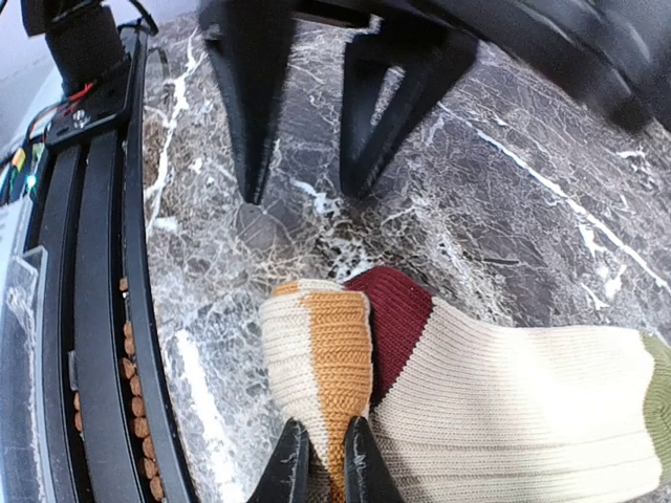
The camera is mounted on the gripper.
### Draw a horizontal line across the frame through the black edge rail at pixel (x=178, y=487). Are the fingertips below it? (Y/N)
N.

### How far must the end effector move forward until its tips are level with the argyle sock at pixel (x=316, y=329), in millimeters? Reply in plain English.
The approach depth from the fingertips to the argyle sock at pixel (x=316, y=329) is about 14 millimeters.

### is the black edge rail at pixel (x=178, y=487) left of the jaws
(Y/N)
Y

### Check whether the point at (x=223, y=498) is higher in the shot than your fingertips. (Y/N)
N.

